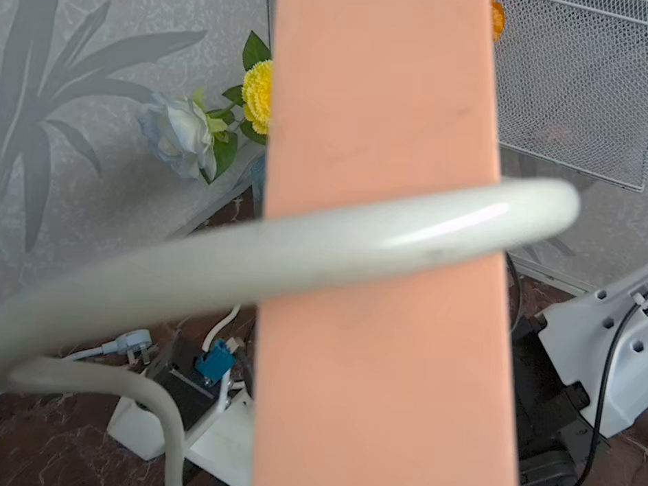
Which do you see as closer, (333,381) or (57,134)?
(333,381)

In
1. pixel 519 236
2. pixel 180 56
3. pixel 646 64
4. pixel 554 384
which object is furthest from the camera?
pixel 180 56

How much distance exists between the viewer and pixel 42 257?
2.032 feet

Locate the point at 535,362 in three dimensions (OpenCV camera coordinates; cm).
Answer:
(12.7, 6.7, 26.1)

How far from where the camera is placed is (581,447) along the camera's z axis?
0.241 metres

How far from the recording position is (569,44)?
1.865ft

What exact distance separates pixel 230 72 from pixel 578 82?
0.533m

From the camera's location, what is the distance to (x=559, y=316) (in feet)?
0.851

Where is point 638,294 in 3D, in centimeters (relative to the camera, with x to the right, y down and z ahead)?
(17.4, 2.7, 23.3)

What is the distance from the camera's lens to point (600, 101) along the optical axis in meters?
0.578

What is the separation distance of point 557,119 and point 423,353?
2.222ft

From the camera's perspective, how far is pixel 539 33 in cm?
58.2

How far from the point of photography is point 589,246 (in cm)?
72.1

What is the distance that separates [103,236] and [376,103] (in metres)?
0.694

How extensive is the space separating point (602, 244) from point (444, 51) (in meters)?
0.783

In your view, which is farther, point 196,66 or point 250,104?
point 196,66

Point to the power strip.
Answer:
[379, 295]

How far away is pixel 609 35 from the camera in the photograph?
1.763 feet
